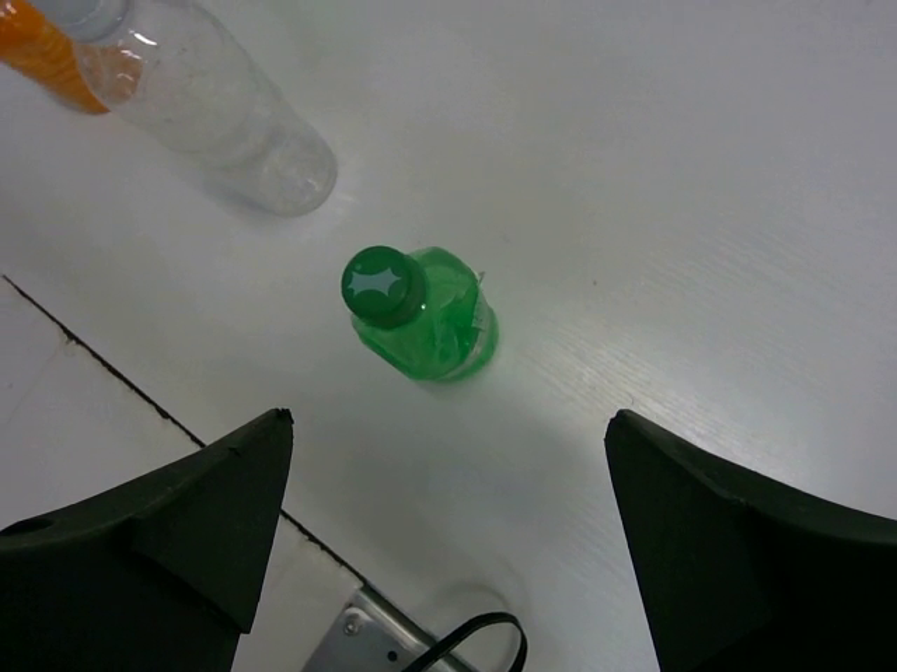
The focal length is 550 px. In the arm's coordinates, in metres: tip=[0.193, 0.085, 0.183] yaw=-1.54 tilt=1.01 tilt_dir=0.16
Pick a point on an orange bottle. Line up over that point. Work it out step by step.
Orange bottle: at (35, 48)
Going straight down, the gripper lands at: (514, 421)
Offset right in the image ≈ -0.307 m
Offset up in the image ≈ 0.249 m
Image right, in the arm's axes = (cos(yaw), sin(yaw)) = (cos(-1.54), sin(-1.54)) = (0.031, -1.000)
Image up, in the arm's axes = (-sin(yaw), cos(yaw)) = (1.000, 0.031)
Move = offset right × image right + offset up × image up = -0.307 × (0.031, -1.000) + 0.249 × (1.000, 0.031) = (0.239, 0.315) m
Goal = tip + move = (0.193, 0.085) + (0.239, 0.315) = (0.432, 0.400) m
Length of the move = √(0.239² + 0.315²) = 0.395 m
Lined up before moving (within 0.02 m)? 0.395 ≥ 0.02, so no
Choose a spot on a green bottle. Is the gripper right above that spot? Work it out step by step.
Green bottle: at (425, 315)
Going straight down, the gripper lands at: (514, 421)
Offset right in the image ≈ -0.023 m
Offset up in the image ≈ 0.043 m
Image right, in the arm's axes = (cos(yaw), sin(yaw)) = (cos(-1.54), sin(-1.54)) = (0.031, -1.000)
Image up, in the arm's axes = (-sin(yaw), cos(yaw)) = (1.000, 0.031)
Move = offset right × image right + offset up × image up = -0.023 × (0.031, -1.000) + 0.043 × (1.000, 0.031) = (0.042, 0.024) m
Goal = tip + move = (0.193, 0.085) + (0.042, 0.024) = (0.235, 0.109) m
Length of the move = √(0.042² + 0.024²) = 0.048 m
Lined up (within 0.02 m)? 0.048 ≥ 0.02, so no
